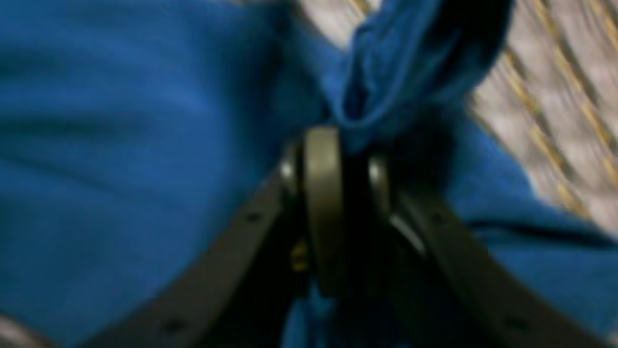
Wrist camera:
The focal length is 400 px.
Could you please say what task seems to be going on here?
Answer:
The gripper seems to be grasping or handling a piece of fabric, perhaps to fold or move it.
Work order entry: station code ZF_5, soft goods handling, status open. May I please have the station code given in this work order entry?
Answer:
The station code is ZF_5.
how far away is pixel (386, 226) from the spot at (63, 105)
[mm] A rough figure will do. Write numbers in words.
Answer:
One hundred forty-six millimetres.
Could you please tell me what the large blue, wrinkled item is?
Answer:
It is a soft piece of cloth, though its exact type is not clear.
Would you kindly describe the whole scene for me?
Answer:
The view is a blurry close-up of folded blue fabric with dark gripper parts reaching in from the bottom centre. Behind the fabric is a pale, textured surface with yellowish lines, visible mainly at the upper right.
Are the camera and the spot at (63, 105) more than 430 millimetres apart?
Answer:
No.
